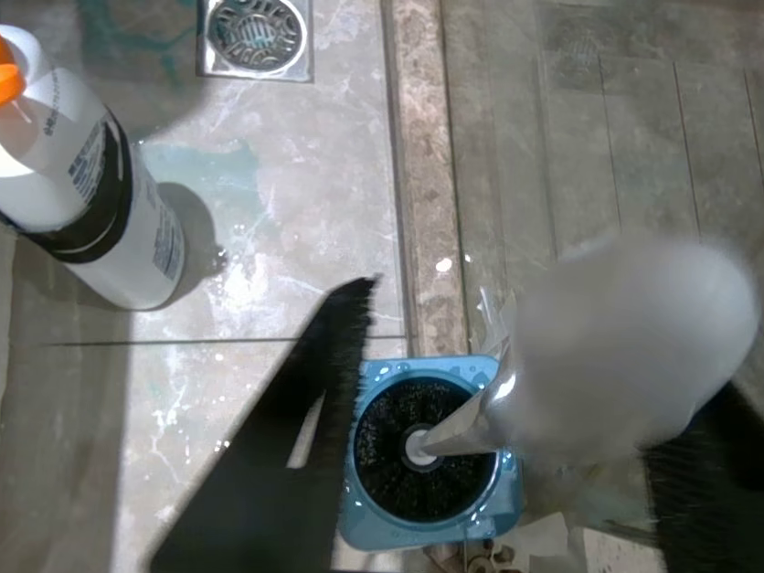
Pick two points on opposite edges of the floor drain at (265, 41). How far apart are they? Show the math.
True size ≈ 10.1 cm
Edges: (197, 41), (312, 41)
Apparent size = 312 − 197 = 115 px
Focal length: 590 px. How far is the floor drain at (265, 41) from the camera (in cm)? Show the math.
Depth = focal length × true size ÷ apparent size = 590 × 10.1 ÷ 115 = 51.8 cm
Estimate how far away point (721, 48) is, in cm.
63.4
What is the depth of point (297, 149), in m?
0.523
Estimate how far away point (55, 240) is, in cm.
31.0
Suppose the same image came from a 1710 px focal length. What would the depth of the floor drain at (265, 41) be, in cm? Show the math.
Depth = focal length × true size ÷ apparent size = 1710 × 10.1 ÷ 115 = 150.2 cm
